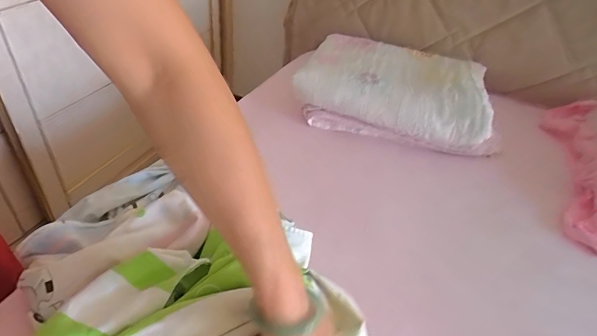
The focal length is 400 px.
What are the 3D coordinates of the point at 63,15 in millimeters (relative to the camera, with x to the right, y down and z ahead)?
(-147, -95, 253)

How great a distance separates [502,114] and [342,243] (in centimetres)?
59.8

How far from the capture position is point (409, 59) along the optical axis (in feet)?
3.11

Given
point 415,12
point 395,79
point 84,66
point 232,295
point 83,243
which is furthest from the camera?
point 415,12

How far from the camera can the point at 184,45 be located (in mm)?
287

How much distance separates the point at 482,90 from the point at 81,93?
0.88 metres

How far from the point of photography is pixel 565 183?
780mm

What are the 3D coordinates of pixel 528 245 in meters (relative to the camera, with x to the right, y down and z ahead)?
(0.364, 0.122, 0.640)

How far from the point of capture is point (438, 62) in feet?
3.23

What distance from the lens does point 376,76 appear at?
82.7cm

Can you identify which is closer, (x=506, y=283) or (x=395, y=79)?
(x=506, y=283)

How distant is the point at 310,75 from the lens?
84.5cm

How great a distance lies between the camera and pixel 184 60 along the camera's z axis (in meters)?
0.29

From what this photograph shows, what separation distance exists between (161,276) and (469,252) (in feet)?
1.45

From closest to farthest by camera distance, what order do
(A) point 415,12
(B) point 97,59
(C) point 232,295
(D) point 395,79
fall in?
1. (B) point 97,59
2. (C) point 232,295
3. (D) point 395,79
4. (A) point 415,12

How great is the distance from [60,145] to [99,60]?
31.59 inches

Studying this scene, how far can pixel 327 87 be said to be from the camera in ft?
2.69

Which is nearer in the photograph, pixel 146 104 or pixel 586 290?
pixel 146 104

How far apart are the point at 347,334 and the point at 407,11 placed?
0.83 meters

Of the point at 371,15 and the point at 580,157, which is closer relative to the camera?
the point at 580,157

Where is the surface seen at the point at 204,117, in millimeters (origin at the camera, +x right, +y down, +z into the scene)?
(-72, -38, 311)

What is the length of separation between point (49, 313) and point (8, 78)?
1.830 ft

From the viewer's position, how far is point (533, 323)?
0.54 metres
